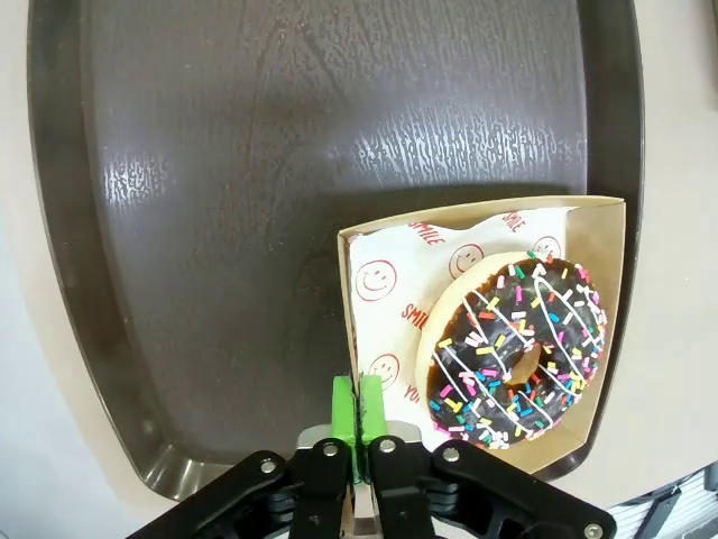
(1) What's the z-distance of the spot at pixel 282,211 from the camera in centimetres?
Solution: 18.3 centimeters.
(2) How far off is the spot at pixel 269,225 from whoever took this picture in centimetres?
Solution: 18.5 centimeters.
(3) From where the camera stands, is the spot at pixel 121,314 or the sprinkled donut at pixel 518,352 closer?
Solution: The sprinkled donut at pixel 518,352.
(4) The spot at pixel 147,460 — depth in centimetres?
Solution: 21.8 centimeters.
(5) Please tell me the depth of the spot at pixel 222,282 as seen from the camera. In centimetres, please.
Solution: 19.4 centimeters.
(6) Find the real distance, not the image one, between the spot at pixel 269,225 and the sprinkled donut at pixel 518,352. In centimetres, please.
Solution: 12.5 centimeters.
